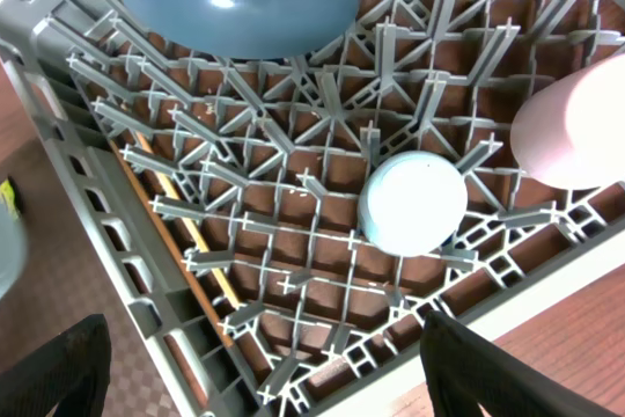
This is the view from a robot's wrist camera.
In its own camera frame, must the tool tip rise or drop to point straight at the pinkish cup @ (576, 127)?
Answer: up
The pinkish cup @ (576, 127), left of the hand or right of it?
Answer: right
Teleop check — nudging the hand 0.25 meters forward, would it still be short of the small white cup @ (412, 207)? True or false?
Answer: false
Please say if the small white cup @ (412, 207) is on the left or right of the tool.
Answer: right
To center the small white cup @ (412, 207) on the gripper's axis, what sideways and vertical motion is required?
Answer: 0.085 meters to the right; 0.022 meters down
